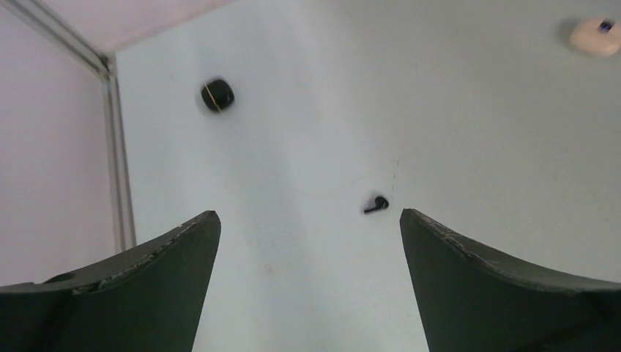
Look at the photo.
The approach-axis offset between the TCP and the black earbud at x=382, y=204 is 0.136 m.
